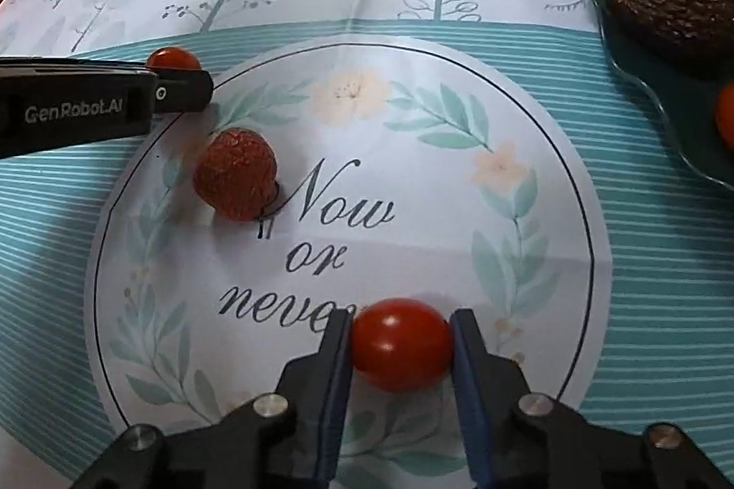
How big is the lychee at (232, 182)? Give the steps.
Real span ≈ 2.9 cm
Opposite edges: (211, 206), (269, 143)
Apparent span = √((269 − 211)² + (206 − 143)²) = 86 px
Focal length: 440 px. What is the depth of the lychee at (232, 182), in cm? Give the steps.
Distance = focal length × real span / apparent span = 440 × 2.9 / 86 = 14.8 cm
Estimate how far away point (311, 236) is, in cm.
14.7
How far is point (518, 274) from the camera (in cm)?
13.3
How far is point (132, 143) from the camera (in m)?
0.178
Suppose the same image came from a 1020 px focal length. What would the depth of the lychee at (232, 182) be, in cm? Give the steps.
Distance = focal length × real span / apparent span = 1020 × 2.9 / 86 = 34.4 cm
